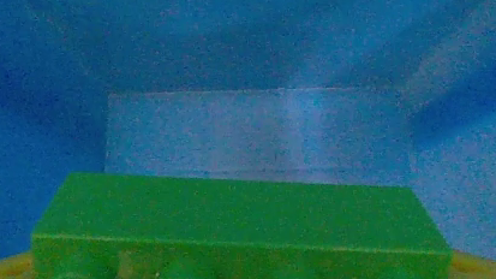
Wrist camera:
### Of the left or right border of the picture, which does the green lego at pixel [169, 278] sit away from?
Right.

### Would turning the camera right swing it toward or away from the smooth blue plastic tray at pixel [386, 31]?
Toward.

